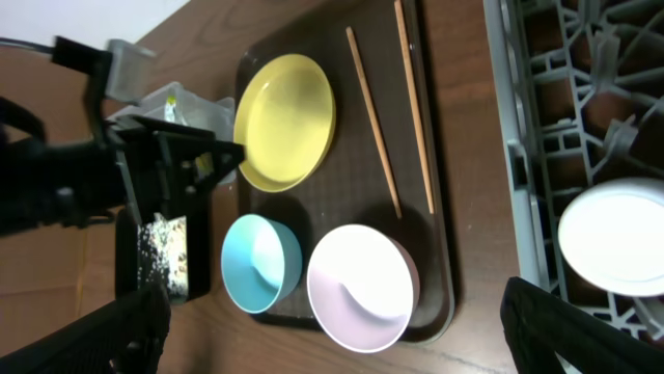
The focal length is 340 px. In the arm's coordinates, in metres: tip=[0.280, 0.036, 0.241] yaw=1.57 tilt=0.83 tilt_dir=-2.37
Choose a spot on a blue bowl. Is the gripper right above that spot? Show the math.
Blue bowl: at (261, 252)
Where the gripper would land: (503, 255)
Error right in the image ≈ -0.304 m
Error up in the image ≈ -0.010 m
Image right, in the arm's axes = (cos(yaw), sin(yaw)) = (cos(1.57), sin(1.57)) = (0.001, 1.000)
Image up, in the arm's axes = (-sin(yaw), cos(yaw)) = (-1.000, 0.001)
Move = error right * image right + error up * image up = -0.304 * (0.001, 1.000) + (-0.010) * (-1.000, 0.001) = (0.010, -0.304) m
Target = tip + move = (0.280, 0.036) + (0.010, -0.304) = (0.290, -0.268) m
Length of the move = sqrt(0.010^2 + (-0.304)^2) = 0.304 m
Lined up (within 0.02 m)? 0.304 >= 0.02, so no
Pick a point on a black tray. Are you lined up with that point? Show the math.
Black tray: at (339, 197)
Where the gripper would land: (503, 255)
Error right in the image ≈ -0.172 m
Error up in the image ≈ 0.060 m
Image right, in the arm's axes = (cos(yaw), sin(yaw)) = (cos(1.57), sin(1.57)) = (0.001, 1.000)
Image up, in the arm's axes = (-sin(yaw), cos(yaw)) = (-1.000, 0.001)
Move = error right * image right + error up * image up = -0.172 * (0.001, 1.000) + 0.060 * (-1.000, 0.001) = (-0.060, -0.172) m
Target = tip + move = (0.280, 0.036) + (-0.060, -0.172) = (0.220, -0.136) m
Length of the move = sqrt((-0.060)^2 + (-0.172)^2) = 0.182 m
Lined up (within 0.02 m)? 0.182 >= 0.02, so no
